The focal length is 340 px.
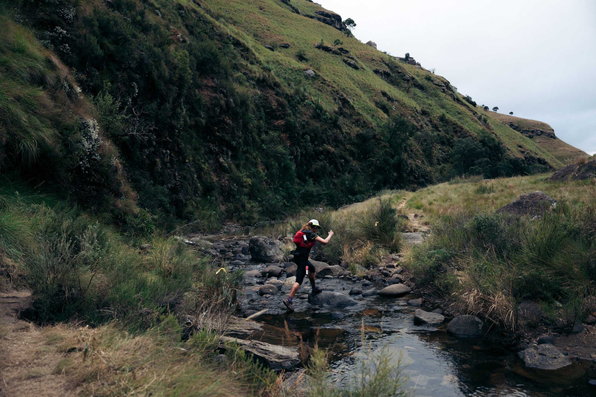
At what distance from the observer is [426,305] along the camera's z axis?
7.61m

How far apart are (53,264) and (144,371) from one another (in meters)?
2.37

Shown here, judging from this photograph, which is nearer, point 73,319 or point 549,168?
point 73,319

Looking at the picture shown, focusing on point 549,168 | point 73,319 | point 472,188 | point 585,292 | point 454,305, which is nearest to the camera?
point 73,319

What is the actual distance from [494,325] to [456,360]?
55.2 inches

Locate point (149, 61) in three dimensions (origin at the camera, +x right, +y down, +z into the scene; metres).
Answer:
(-8.53, -7.86, 19.30)

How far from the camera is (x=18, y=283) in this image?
14.9 feet

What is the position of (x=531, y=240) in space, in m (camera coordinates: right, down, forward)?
(4.62, 0.83, 6.66)

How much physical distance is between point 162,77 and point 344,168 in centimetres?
2414

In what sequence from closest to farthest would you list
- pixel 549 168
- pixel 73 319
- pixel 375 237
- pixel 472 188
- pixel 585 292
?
pixel 73 319, pixel 585 292, pixel 375 237, pixel 472 188, pixel 549 168

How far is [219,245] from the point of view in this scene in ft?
50.1

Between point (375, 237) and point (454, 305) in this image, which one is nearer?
point (454, 305)

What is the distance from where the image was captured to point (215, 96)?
26.0 m

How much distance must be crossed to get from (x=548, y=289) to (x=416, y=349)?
8.88 feet

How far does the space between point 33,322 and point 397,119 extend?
48876 millimetres

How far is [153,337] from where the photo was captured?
3.46 m

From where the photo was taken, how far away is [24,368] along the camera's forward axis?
2.72m

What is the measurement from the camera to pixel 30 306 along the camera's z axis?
12.7 feet

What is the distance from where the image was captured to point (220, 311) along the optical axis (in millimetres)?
5789

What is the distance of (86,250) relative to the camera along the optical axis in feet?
15.5

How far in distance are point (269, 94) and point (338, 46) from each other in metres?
39.0

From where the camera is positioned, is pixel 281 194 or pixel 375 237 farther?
pixel 281 194

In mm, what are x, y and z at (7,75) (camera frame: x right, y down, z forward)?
(-7205, -3049, 8359)
